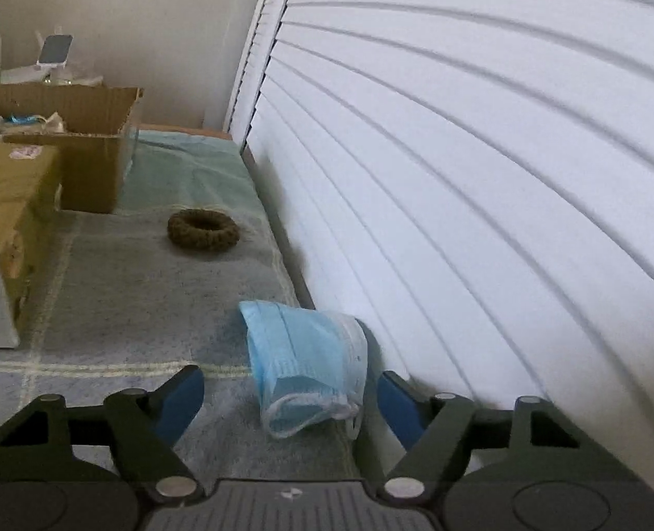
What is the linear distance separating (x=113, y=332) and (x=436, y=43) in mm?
216

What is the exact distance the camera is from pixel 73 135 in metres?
0.21

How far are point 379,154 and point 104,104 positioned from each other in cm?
27.8

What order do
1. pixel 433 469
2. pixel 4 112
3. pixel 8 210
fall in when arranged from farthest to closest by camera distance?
pixel 4 112, pixel 8 210, pixel 433 469

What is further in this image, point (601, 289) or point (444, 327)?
point (444, 327)

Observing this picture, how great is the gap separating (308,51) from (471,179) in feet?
0.83

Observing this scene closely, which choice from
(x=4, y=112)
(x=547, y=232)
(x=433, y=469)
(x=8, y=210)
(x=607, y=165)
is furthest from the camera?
(x=4, y=112)

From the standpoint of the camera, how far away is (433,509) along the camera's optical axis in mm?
51

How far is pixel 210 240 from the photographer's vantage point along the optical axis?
0.23 metres

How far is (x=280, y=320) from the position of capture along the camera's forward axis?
179 millimetres

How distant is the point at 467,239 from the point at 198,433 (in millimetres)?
135

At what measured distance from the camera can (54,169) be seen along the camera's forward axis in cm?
19.2

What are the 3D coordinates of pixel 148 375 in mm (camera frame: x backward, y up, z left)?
(-162, -51, 83)

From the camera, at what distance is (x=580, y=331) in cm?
9.5

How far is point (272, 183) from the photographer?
0.37 meters

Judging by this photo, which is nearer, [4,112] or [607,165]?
[607,165]

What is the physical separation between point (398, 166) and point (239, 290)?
116 millimetres

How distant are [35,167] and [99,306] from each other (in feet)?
0.30

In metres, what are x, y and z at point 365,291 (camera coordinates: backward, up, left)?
(-0.206, -0.014, -0.021)

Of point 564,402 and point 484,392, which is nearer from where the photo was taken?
point 564,402

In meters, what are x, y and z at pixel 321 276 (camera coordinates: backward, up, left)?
(-0.259, -0.007, 0.004)

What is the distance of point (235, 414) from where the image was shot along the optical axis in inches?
6.34

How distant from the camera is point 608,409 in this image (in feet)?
0.27
